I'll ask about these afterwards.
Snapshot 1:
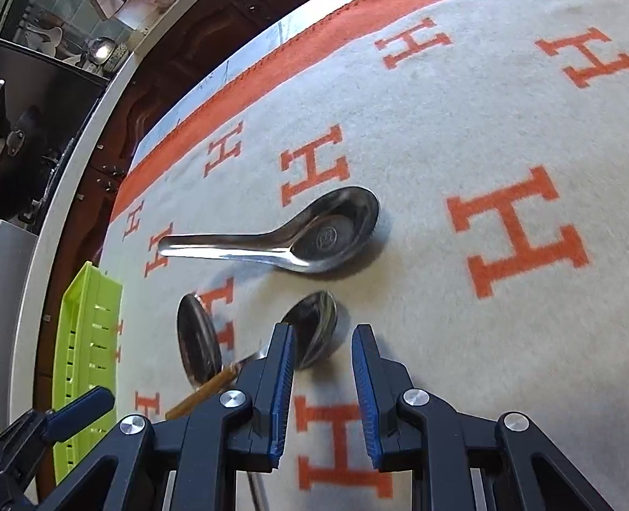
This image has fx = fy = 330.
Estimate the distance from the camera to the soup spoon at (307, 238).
6.4 inches

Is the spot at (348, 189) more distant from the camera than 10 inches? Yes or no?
no

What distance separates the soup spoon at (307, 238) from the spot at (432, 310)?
2.8 inches

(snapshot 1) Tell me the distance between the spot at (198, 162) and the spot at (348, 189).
7.7 inches

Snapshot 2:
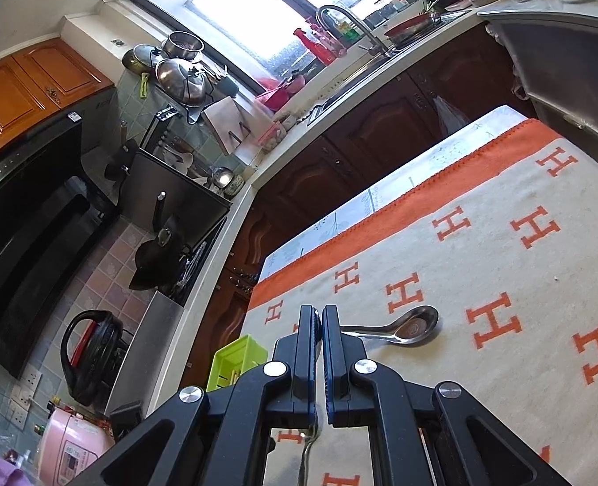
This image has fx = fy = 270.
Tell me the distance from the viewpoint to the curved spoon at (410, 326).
10.2 inches

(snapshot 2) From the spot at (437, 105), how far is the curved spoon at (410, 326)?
31.2 inches

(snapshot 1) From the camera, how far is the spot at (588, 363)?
3.0 inches

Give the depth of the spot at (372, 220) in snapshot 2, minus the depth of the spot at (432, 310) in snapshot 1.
12.9 inches

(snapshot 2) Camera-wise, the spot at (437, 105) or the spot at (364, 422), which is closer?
the spot at (364, 422)

